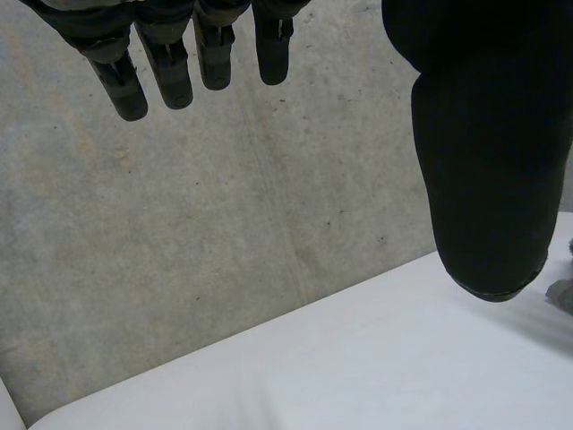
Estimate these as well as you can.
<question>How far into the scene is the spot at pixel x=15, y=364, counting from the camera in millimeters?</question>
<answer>about 628 millimetres</answer>
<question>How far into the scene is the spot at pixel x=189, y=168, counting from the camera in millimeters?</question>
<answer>about 676 millimetres</answer>
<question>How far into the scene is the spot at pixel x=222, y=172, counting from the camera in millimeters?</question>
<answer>about 693 millimetres</answer>
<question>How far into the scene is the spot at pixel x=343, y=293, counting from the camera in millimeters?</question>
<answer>about 769 millimetres</answer>
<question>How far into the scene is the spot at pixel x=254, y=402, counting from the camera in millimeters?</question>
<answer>about 522 millimetres</answer>
